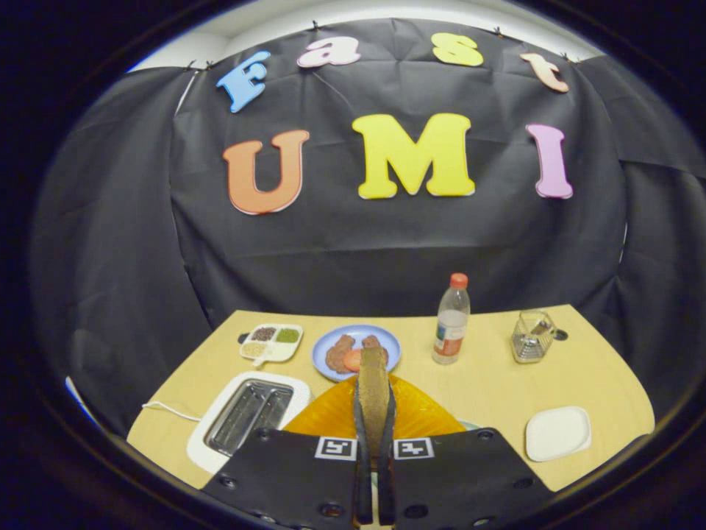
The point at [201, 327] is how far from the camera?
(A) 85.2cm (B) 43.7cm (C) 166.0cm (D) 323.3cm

A

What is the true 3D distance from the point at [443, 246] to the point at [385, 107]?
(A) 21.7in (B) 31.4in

A

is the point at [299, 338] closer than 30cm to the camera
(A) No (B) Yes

A

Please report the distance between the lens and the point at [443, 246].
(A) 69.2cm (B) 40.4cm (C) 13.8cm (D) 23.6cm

A

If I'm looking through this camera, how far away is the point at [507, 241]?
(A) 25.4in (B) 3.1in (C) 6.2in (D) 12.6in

A

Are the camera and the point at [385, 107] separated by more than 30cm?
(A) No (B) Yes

B

